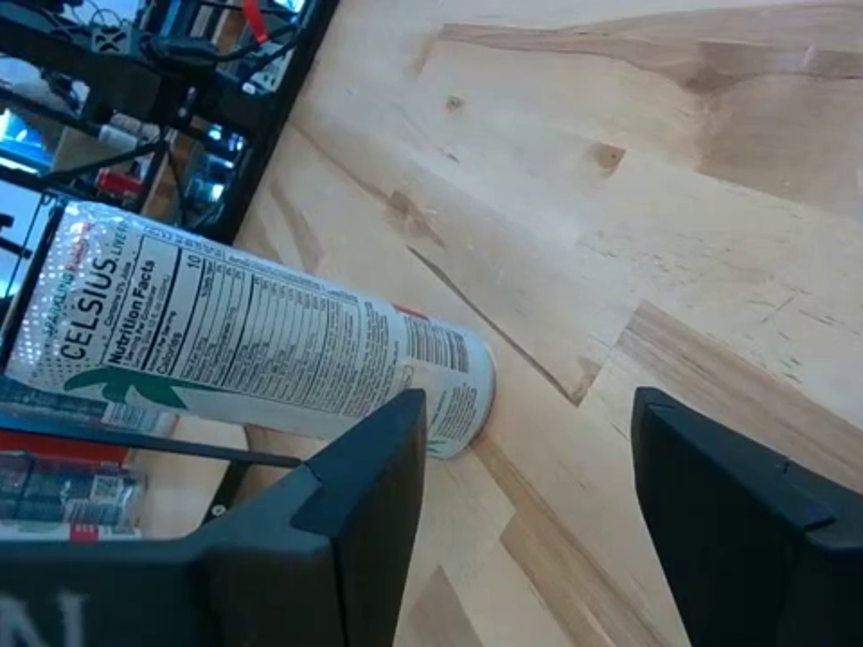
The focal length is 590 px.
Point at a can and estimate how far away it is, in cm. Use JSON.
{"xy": [254, 351], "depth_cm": 18.0}
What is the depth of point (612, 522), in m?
0.18
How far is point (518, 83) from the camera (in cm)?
29.5
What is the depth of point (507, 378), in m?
0.24
